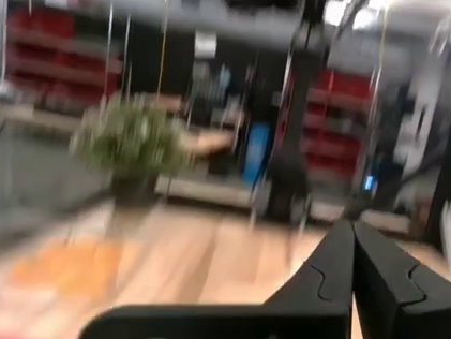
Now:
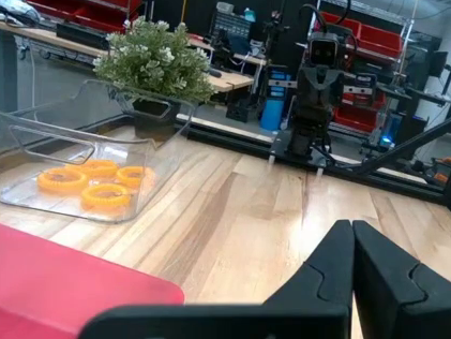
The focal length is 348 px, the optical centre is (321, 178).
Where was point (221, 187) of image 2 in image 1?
[204, 250]
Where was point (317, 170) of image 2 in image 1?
[300, 222]
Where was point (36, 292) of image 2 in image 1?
out of view
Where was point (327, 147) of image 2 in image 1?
[307, 198]
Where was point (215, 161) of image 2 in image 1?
[197, 224]
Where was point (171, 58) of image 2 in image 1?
[148, 130]
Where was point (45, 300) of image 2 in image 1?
out of view
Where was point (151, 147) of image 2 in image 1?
[131, 217]
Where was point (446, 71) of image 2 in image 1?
[417, 113]
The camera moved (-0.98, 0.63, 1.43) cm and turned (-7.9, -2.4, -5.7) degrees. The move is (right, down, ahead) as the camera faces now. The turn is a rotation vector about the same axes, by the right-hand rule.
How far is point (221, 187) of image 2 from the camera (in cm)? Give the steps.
In image 1: (204, 250)
Lens distortion: small
With the camera's turn undone = (204, 250) rotated by (7.9, 2.4, 5.7) degrees = (218, 190)
Parallax in x = 218 − 221 = -3 px, too small to triangulate
Estimated depth ≈ 56.4 cm
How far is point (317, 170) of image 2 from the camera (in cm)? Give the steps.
In image 1: (300, 222)
Lens distortion: small
With the camera's turn undone = (300, 222) rotated by (7.9, 2.4, 5.7) degrees = (313, 172)
Parallax in x = 313 − 317 = -4 px, too small to triangulate
Estimated depth ≈ 76.1 cm
